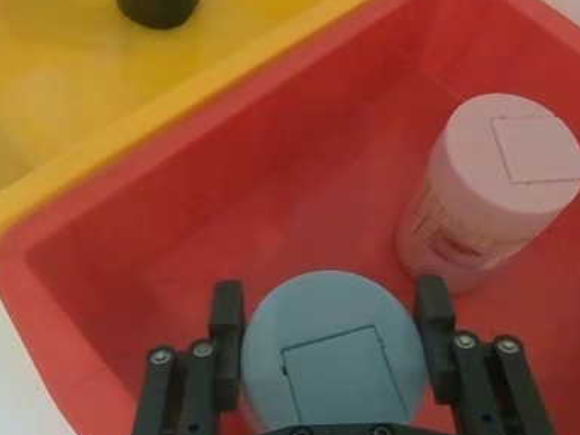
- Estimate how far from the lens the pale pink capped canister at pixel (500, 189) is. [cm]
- Close to 19.5 cm.
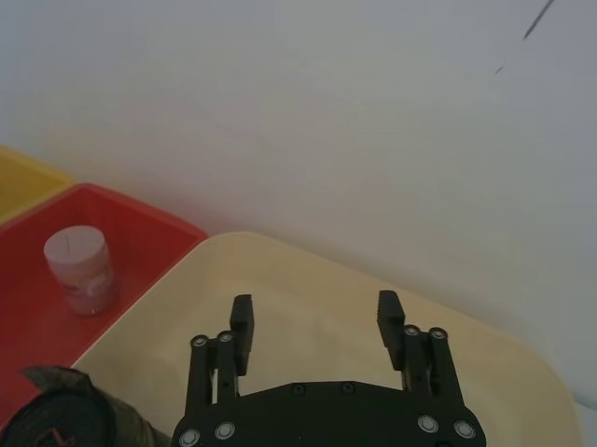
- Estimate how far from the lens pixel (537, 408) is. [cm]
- Close to 32.6 cm.
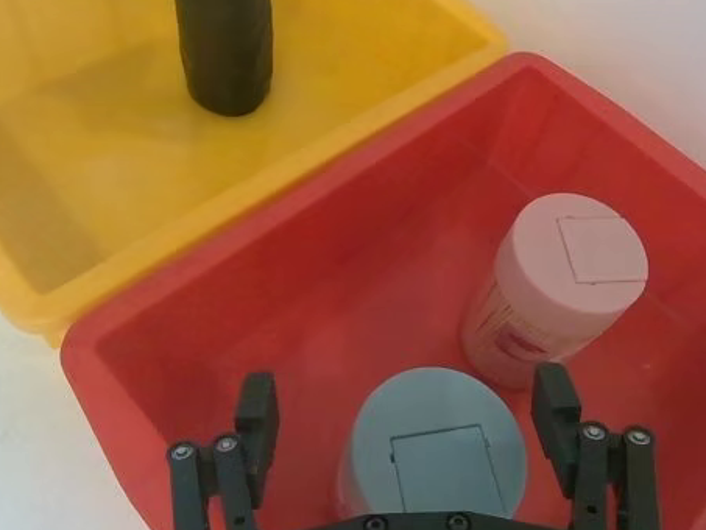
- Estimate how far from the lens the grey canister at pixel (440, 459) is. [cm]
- Close to 16.8 cm.
